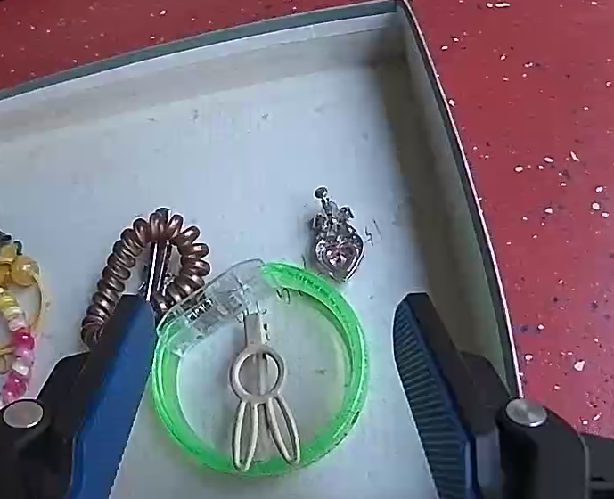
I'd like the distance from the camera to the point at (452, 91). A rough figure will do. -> about 24 cm
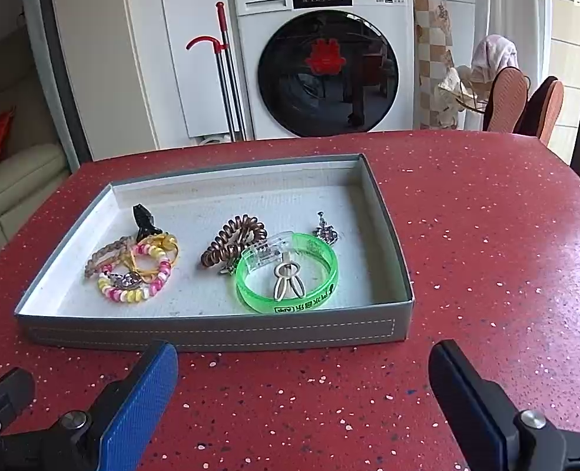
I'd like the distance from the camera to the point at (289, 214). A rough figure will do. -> about 35 cm
